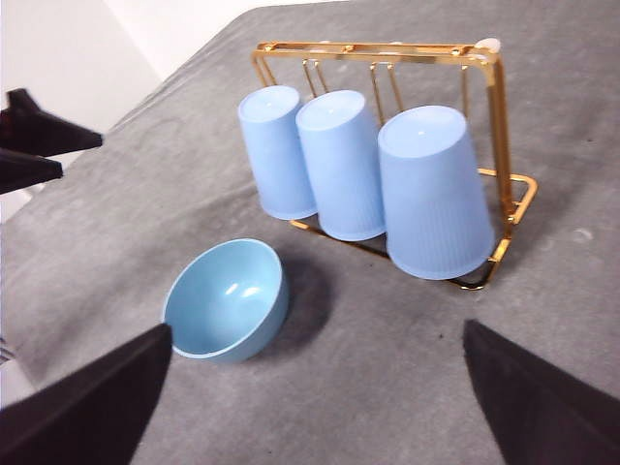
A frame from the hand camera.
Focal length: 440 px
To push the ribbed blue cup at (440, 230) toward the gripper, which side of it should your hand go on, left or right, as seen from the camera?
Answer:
Right.
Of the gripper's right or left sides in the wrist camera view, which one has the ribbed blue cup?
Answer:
Right.
